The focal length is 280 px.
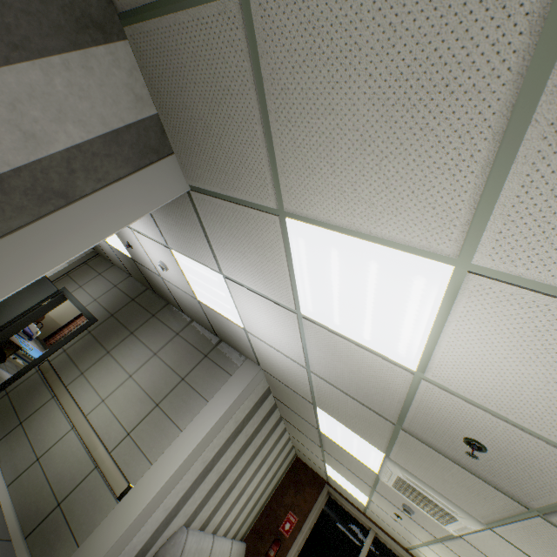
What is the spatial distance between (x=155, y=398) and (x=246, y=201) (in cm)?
371

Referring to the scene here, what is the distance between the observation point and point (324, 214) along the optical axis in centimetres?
151

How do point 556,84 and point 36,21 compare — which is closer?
point 556,84

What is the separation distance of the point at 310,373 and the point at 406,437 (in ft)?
3.59

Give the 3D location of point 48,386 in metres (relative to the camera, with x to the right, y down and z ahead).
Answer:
(-3.88, 1.83, 4.70)

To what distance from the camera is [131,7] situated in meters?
1.46

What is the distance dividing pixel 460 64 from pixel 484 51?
57mm

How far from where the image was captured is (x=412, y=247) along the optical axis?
1314mm

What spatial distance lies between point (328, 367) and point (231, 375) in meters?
2.08

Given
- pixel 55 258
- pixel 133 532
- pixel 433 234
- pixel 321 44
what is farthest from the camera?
pixel 133 532

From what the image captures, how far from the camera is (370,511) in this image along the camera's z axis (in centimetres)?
605

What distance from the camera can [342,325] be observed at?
210 centimetres

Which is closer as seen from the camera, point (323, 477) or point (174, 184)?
point (174, 184)

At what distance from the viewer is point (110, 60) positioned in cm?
162

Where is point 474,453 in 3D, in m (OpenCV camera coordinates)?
(1.45, 1.29, 2.05)

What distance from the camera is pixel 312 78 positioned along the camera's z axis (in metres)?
1.10

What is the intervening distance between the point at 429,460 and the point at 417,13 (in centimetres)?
323

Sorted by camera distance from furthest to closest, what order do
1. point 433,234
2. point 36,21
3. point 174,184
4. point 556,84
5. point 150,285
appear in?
point 150,285 → point 174,184 → point 36,21 → point 433,234 → point 556,84

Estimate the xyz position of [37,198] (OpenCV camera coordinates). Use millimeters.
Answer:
(-1365, -452, 1580)

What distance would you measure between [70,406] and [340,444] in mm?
4180

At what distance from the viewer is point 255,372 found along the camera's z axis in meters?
4.24

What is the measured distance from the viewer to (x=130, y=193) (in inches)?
76.0

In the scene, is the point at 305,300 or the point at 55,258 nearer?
the point at 55,258
